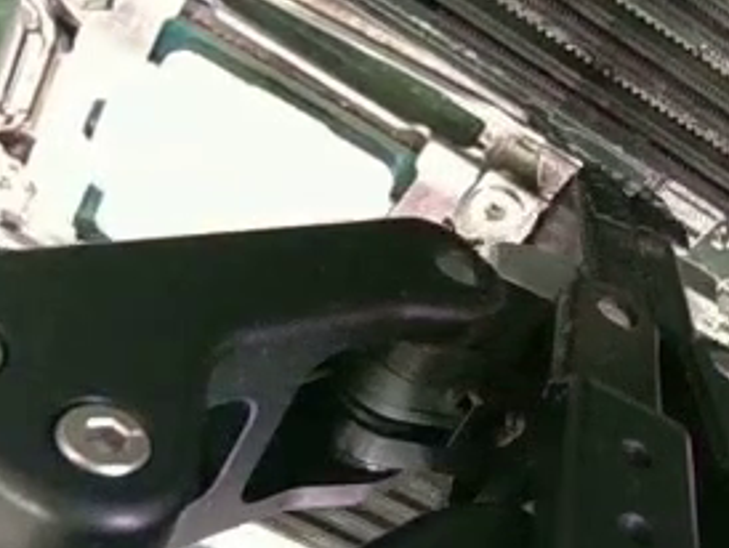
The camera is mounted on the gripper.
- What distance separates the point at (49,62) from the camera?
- 169 mm
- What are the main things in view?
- A black gripper, circuit board parts and long slots
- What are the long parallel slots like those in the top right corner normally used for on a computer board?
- They are normally used for holding memory modules.
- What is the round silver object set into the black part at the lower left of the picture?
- A hex-socket screw
